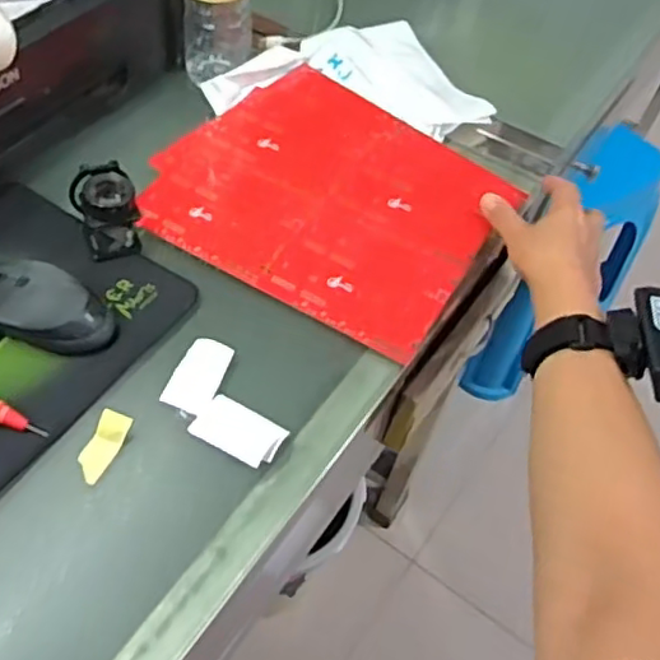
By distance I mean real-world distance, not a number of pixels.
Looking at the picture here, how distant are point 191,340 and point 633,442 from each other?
0.29m

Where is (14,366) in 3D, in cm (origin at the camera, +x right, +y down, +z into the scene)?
(-21.6, 2.5, 48.5)

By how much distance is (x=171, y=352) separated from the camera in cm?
51.0

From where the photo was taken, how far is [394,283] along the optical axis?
22.55 inches

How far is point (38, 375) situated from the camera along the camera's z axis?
0.48m

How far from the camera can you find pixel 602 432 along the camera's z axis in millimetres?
414

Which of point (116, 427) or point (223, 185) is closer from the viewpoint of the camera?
point (116, 427)

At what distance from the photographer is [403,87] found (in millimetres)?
720

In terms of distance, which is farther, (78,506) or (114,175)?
(114,175)

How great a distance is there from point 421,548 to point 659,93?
1188 millimetres

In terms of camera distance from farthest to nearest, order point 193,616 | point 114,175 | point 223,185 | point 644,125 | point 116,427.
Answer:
1. point 644,125
2. point 223,185
3. point 114,175
4. point 116,427
5. point 193,616

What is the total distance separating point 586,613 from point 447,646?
0.74 m

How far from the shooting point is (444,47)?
1839mm

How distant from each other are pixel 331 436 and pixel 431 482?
808mm

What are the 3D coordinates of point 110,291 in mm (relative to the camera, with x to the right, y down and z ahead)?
(-163, -29, 534)

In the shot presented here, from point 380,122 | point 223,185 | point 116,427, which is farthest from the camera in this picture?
point 380,122

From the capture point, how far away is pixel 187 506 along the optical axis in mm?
455

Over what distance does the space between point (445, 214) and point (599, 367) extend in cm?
21.6

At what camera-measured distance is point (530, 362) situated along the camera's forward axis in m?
0.49

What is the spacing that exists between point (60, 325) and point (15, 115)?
19.3cm

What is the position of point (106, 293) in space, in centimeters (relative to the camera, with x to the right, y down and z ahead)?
(-16.5, -2.7, 53.1)

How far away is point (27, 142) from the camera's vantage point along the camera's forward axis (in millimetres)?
590

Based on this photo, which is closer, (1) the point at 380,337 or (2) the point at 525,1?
(1) the point at 380,337
